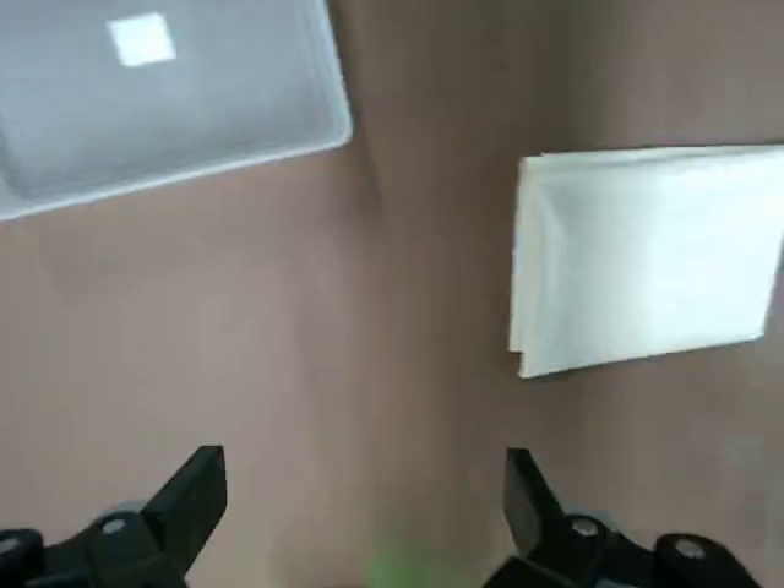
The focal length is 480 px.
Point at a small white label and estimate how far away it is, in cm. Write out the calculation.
Position in the image: (142, 39)
Edge pixels: (115, 45), (169, 34)
Apparent size = √((169 − 115)² + (45 − 34)²) = 55 px
True size ≈ 4.8 cm
Depth = focal length × true size / apparent size = 480 × 4.8 / 55 = 41.9 cm
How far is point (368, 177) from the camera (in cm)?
48.8
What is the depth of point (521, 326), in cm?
56.4
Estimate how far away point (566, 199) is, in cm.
52.3
